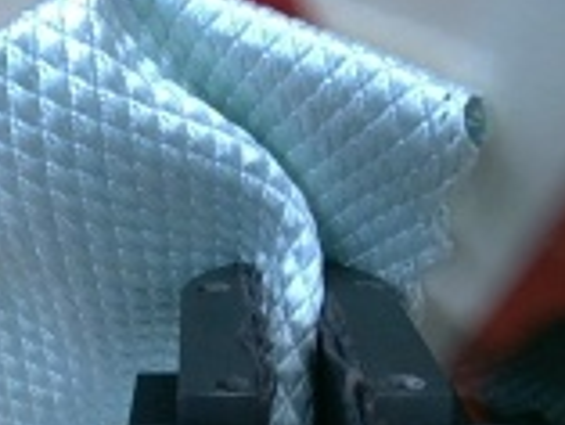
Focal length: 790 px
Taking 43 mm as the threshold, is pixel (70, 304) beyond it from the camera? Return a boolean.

true

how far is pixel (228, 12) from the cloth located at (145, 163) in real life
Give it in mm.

20 mm

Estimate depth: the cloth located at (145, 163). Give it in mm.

93 mm

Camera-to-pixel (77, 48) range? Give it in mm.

90 mm

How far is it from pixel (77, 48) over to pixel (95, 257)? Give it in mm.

25 mm

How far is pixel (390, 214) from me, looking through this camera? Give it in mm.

95 mm

